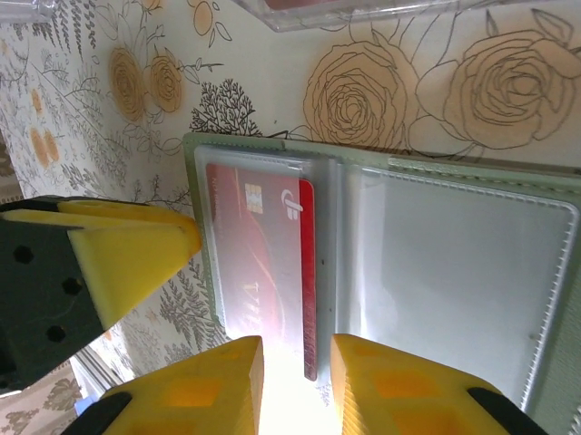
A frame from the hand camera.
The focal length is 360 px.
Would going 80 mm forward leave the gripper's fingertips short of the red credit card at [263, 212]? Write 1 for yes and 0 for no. 0
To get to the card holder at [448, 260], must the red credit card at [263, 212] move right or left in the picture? right
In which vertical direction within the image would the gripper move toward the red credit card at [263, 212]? up
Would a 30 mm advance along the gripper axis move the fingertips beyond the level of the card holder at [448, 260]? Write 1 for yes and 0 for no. 1
